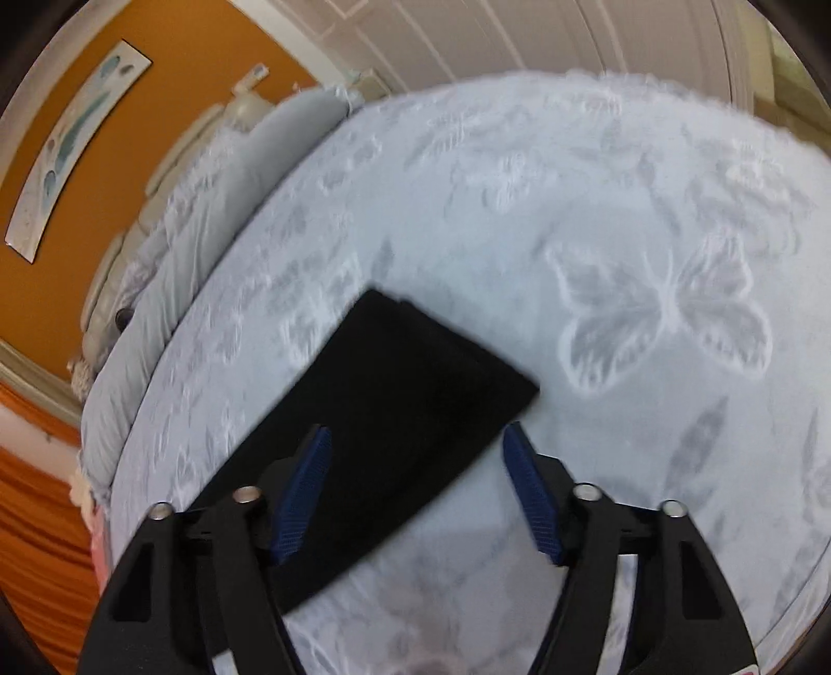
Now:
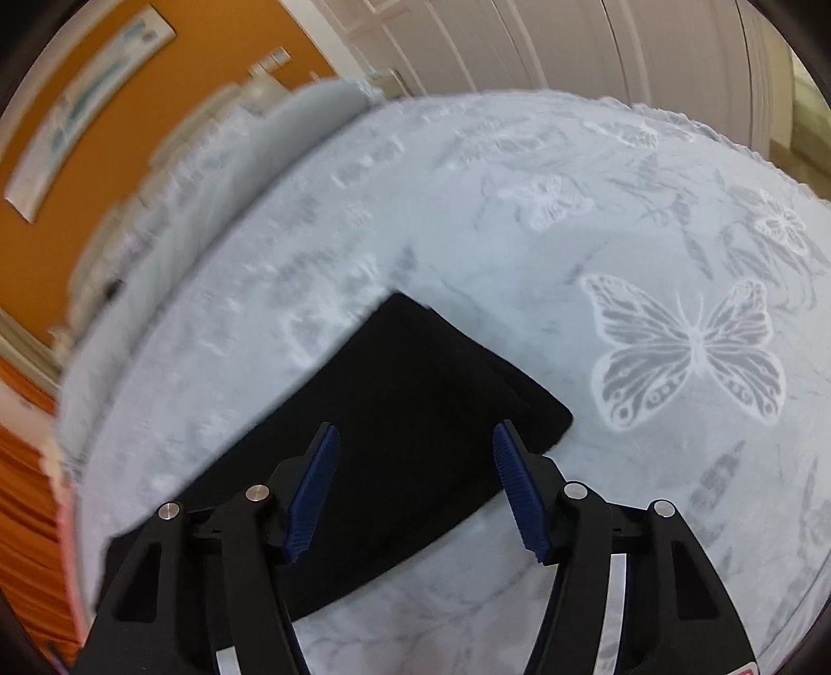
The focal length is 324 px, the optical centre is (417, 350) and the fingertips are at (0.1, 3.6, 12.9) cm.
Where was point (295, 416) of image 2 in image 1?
[293, 411]
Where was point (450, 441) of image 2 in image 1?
[426, 418]
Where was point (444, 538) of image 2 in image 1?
[426, 513]
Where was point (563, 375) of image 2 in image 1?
[531, 344]
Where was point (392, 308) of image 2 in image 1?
[366, 306]
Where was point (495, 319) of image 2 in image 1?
[466, 300]
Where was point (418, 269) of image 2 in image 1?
[395, 261]
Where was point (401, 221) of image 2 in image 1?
[379, 218]
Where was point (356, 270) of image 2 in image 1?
[341, 270]
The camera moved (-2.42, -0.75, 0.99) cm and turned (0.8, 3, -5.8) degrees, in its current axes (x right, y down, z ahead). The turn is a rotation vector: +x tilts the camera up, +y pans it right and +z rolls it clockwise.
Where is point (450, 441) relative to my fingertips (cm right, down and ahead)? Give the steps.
Same point in image 1: (426, 418)
Lens distortion: small
Without the rotation = (426, 418) rotated by (-0.8, -3, 5.8) degrees = (402, 422)
Parallax in x = 402 - 450 = -48 px
Pixels from centre = 402 - 417 = -15 px
Depth = (focal length · move right - pixels from centre · move ahead) / parallax = (324 · (-2.42) - (-15) · 0.99) / (-48) = (-784.08 - (-14.85)) / (-48) = -769.23 / (-48) = 16.0 cm
Right of the camera = (x - centre x) · depth / focal length = (450 - 417) · 16.0 / 324 = 1.6 cm
Down from the camera = (y - centre y) · depth / focal length = (441 - 350) · 16.0 / 324 = 4.5 cm
From the fingertips = (right, down, depth) - fingertips = (1.6, 4.5, 16.0) - (0.1, 3.6, 12.9) = (1.5, 0.9, 3.1) cm
Between the fingers? no
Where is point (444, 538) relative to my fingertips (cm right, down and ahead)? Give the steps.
Same point in image 1: (426, 513)
Lens distortion: large, but it mostly cancels out here
Without the rotation = (426, 513) rotated by (-0.8, -3, 5.8) degrees = (392, 518)
Parallax in x = 392 - 444 = -52 px
Pixels from centre = 392 - 417 = -25 px
Depth = (focal length · move right - pixels from centre · move ahead) / parallax = (324 · (-2.42) - (-25) · 0.99) / (-52) = (-784.08 - (-24.75)) / (-52) = -759.33 / (-52) = 14.6 cm
Right of the camera ≈ 1.4 cm
Down from the camera ≈ 9.7 cm
From the fingertips = (right, down, depth) - fingertips = (1.4, 9.7, 14.6) - (0.1, 3.6, 12.9) = (1.3, 6.1, 1.7) cm
Between the fingers? no
